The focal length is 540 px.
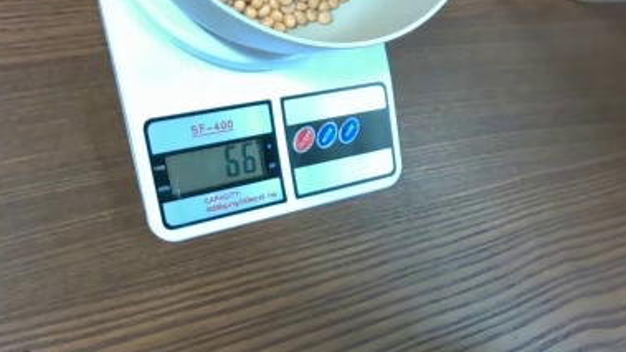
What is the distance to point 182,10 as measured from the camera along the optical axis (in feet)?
0.772

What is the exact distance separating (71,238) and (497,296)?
0.276 meters

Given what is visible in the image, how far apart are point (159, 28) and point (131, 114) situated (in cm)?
4.3

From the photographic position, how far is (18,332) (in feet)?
0.807

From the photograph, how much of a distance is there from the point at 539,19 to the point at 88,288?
1.163ft

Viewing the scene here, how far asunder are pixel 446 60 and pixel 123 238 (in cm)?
23.5

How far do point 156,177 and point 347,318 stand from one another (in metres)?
0.143

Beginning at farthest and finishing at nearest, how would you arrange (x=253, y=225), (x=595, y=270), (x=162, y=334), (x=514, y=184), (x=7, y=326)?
1. (x=595, y=270)
2. (x=514, y=184)
3. (x=253, y=225)
4. (x=162, y=334)
5. (x=7, y=326)

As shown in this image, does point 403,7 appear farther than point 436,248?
No

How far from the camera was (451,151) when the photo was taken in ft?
1.182

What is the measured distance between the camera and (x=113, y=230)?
0.267 metres

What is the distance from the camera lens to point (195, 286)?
0.927ft

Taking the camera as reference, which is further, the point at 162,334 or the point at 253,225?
the point at 253,225

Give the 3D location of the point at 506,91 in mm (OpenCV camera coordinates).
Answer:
(136, -59, 384)

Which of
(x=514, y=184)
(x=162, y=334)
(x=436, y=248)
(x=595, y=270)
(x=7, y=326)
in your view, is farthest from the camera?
(x=595, y=270)

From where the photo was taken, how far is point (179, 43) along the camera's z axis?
0.832 ft

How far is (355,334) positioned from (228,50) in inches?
7.14

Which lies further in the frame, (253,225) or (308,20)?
(253,225)

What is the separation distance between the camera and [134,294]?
0.269 m

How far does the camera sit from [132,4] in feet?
0.824

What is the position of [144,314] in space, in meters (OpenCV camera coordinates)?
(-0.087, 0.071, 0.271)

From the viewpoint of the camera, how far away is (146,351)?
0.270 metres

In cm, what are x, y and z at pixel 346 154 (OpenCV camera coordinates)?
(1.8, -1.2, 30.7)
